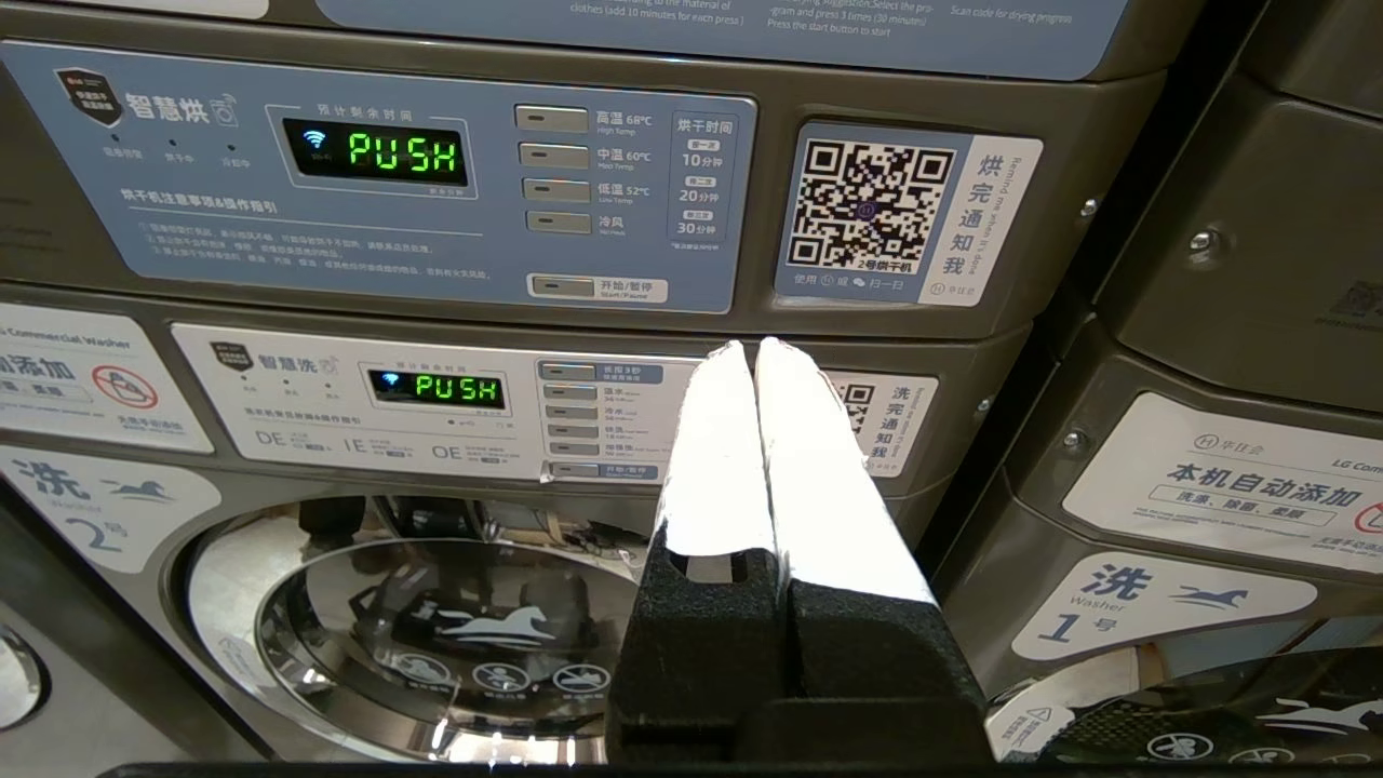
- object length the panel at pixel column 379, row 172: 283 millimeters.
- camera range to the panel at pixel column 379, row 172: 288 millimeters.
